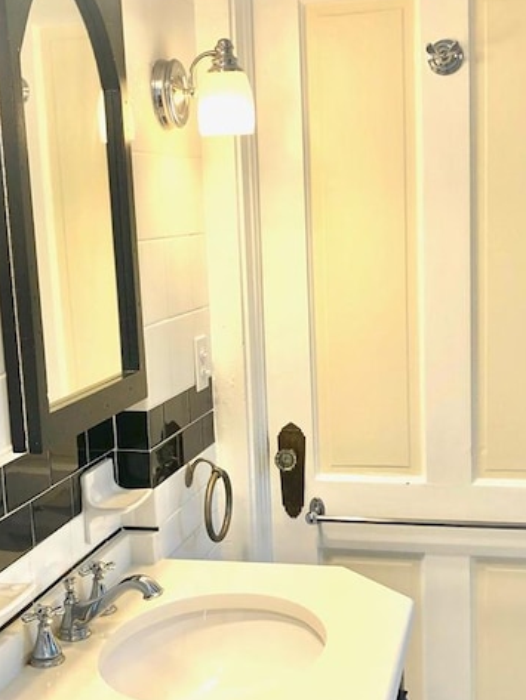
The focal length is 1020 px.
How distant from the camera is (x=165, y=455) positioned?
184 cm

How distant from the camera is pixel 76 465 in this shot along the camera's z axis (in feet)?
5.31

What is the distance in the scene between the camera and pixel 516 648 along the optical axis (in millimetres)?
2164

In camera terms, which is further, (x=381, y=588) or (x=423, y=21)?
(x=423, y=21)

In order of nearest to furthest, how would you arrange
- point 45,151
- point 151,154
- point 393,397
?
point 45,151
point 151,154
point 393,397

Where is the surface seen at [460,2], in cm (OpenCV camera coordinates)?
(37, -66, 199)

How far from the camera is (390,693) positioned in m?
1.33

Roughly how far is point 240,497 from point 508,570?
59 cm

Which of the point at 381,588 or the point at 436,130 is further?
the point at 436,130

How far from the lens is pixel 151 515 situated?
71.1 inches

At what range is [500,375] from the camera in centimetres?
208

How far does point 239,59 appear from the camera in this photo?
2061mm

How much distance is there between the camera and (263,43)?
2.08 metres

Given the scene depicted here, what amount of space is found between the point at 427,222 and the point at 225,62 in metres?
0.53

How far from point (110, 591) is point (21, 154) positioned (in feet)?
2.37

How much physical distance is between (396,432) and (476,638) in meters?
0.49

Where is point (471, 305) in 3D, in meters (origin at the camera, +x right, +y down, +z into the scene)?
(0.42, -0.09, 2.06)

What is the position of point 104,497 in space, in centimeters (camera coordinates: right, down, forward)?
(-27, 25, 172)

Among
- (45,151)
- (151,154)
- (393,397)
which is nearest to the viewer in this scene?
(45,151)

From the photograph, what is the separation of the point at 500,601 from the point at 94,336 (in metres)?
1.13

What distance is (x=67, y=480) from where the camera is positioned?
1579 millimetres

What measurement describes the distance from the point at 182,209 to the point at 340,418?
1.85ft
